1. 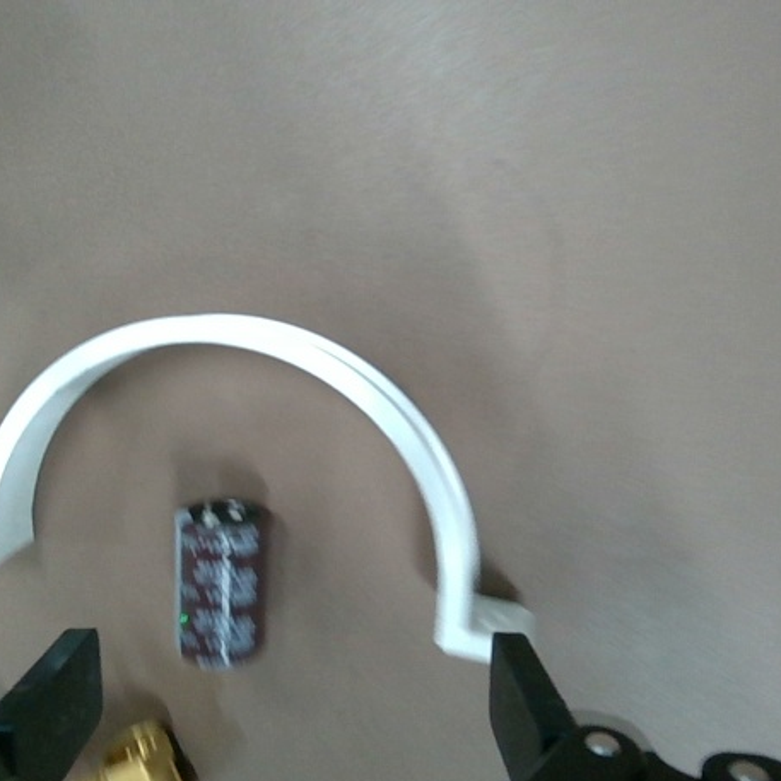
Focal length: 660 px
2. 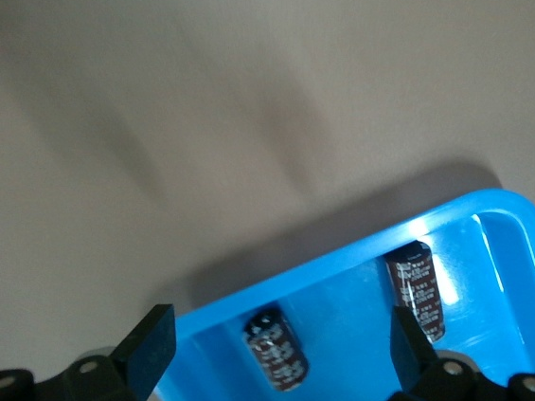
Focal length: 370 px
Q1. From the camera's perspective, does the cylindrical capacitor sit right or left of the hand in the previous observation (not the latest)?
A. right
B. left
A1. B

